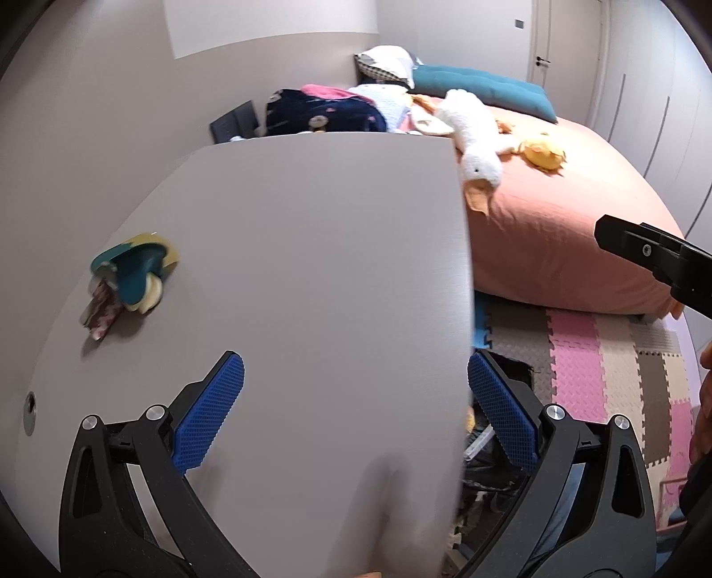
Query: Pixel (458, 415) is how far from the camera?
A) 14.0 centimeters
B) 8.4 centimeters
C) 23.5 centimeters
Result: A
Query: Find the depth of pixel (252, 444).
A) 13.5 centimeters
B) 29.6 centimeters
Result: A
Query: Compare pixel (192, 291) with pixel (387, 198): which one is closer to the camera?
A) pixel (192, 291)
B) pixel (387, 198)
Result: A
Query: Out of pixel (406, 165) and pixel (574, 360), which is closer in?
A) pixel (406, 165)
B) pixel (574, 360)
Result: A
